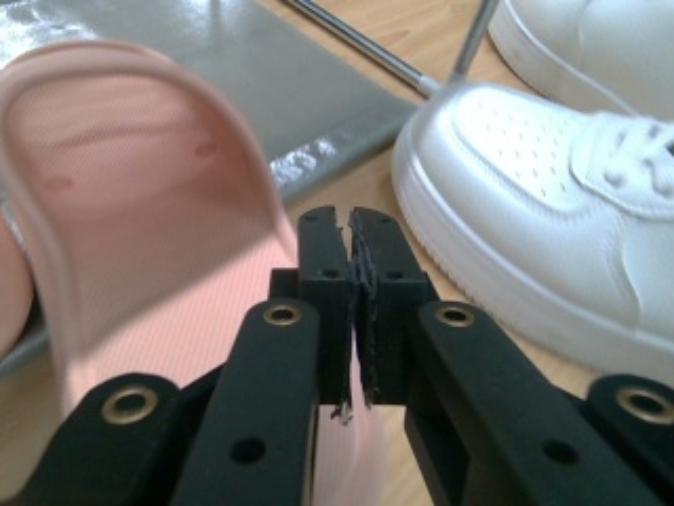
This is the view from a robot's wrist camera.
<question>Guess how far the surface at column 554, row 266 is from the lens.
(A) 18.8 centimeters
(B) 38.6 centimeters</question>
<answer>A</answer>
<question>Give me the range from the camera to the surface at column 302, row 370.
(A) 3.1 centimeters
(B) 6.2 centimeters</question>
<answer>B</answer>
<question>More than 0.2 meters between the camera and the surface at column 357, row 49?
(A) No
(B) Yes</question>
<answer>B</answer>
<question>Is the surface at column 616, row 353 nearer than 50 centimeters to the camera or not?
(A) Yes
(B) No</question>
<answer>A</answer>
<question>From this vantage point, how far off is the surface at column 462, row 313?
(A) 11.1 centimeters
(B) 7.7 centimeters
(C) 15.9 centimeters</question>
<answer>B</answer>
